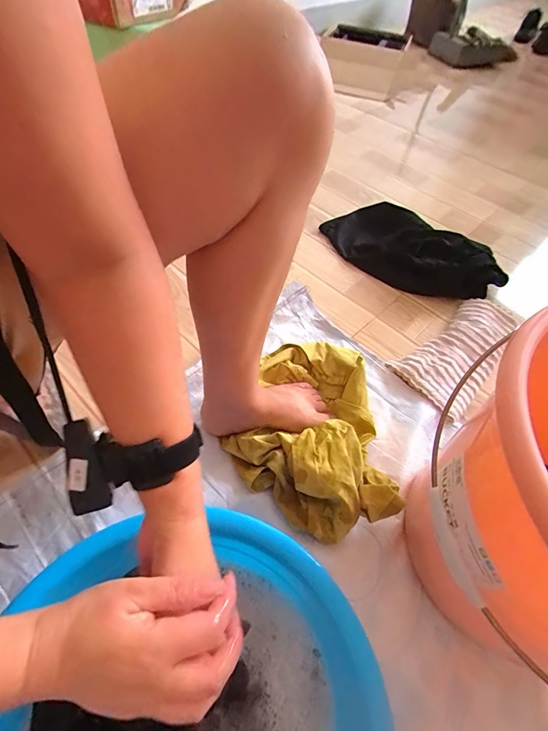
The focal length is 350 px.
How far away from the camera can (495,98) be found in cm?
121.1

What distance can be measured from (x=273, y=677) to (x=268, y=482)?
199 mm

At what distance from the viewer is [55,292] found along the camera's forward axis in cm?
23.3

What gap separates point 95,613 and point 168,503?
0.246ft

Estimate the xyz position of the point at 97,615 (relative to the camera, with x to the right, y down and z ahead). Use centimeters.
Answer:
(-11.1, 15.7, 22.2)

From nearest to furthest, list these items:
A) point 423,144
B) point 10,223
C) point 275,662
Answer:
point 10,223 → point 275,662 → point 423,144

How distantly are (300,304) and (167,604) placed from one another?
500 millimetres

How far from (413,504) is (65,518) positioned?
459mm

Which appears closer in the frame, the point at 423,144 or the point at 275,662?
the point at 275,662

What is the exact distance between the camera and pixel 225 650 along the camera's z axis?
23.9 centimetres

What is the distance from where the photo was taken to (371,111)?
1305 mm

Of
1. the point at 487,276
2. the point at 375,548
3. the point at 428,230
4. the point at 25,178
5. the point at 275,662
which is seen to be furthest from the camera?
the point at 428,230

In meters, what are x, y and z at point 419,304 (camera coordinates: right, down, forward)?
(0.296, -0.124, 0.721)

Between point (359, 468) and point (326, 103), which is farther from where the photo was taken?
point (359, 468)

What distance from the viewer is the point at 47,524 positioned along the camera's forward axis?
17.55 inches

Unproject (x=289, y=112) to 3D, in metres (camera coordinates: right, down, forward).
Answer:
(0.010, -0.157, 0.220)

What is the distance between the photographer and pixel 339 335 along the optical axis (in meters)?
0.650

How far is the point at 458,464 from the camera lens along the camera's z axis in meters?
0.333

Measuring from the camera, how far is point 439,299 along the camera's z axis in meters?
0.731

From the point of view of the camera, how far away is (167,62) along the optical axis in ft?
0.729

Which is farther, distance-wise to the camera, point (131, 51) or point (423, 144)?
point (423, 144)

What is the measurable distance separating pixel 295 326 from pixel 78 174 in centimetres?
48.3

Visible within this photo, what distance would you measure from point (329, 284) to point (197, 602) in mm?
633
